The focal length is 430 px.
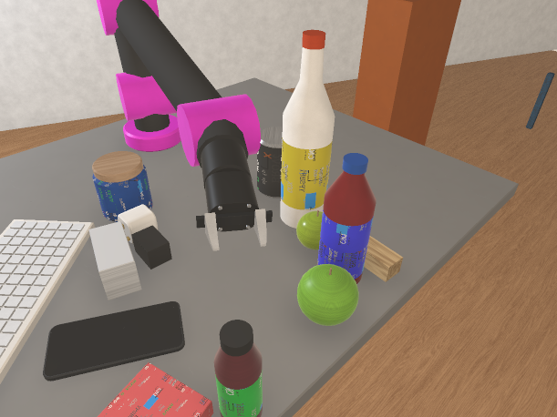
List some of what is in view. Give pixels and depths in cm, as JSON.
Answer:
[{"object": "charger", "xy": [137, 220], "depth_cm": 65.0}, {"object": "block", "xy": [151, 247], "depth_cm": 61.2}, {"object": "jar", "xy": [120, 183], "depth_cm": 66.2}, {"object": "bottle", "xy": [306, 137], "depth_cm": 60.2}]

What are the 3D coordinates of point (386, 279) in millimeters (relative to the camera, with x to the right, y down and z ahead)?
(154, 101, 610)

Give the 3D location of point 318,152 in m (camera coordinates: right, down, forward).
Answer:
(0.058, -0.082, 0.620)

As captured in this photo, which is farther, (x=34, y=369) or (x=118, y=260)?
(x=118, y=260)

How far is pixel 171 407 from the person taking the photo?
0.44m

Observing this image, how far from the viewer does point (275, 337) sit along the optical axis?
0.54 m

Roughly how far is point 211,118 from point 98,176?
0.20 meters

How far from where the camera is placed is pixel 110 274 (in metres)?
0.55

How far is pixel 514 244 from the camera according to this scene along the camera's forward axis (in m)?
1.79

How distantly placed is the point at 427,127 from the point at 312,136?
195.7 cm

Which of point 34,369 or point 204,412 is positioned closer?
point 204,412

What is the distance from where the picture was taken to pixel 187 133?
2.037 ft

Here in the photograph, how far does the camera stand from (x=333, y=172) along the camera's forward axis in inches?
33.31

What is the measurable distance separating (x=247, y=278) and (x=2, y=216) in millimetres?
438

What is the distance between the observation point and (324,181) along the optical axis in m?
0.66

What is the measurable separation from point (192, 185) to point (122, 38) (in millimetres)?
319

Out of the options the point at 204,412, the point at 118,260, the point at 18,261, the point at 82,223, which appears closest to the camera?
the point at 204,412

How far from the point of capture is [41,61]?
7.859 ft
